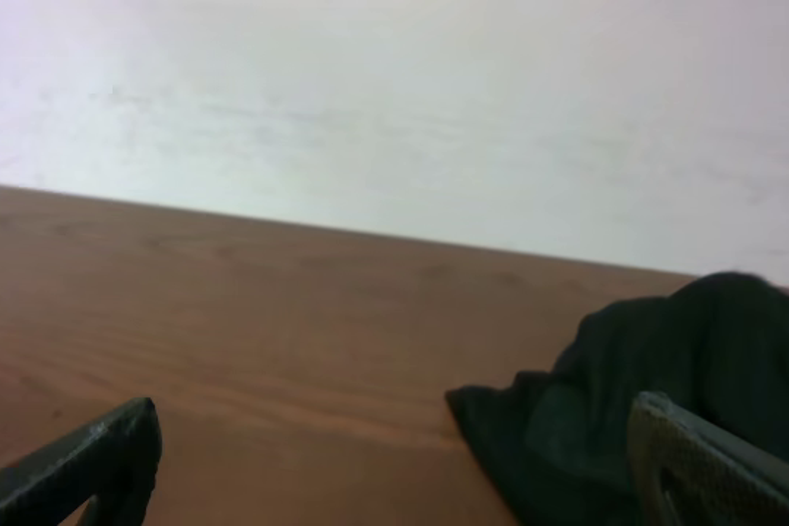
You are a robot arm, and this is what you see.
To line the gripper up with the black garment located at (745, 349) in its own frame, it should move 25.1cm right and 12.3cm down.
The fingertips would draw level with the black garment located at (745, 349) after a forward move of 20.6cm.
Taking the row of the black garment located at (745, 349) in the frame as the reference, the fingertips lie below it.
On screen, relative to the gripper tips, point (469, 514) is lower.
